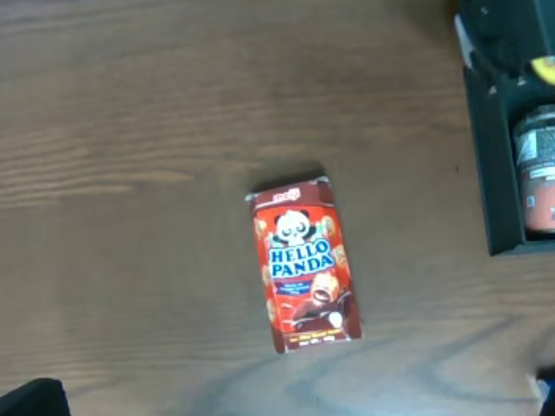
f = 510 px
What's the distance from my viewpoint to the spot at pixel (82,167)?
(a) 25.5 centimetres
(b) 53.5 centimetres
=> (b)
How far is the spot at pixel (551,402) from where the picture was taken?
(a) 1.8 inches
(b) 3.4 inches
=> (b)
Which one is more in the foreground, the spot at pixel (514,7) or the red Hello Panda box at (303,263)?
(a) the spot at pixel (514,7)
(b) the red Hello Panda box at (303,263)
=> (a)
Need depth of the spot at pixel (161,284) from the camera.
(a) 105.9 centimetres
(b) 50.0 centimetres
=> (b)
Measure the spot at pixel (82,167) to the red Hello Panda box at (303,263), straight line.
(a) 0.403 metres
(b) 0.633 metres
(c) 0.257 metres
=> (c)
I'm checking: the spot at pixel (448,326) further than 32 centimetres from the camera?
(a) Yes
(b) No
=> (a)
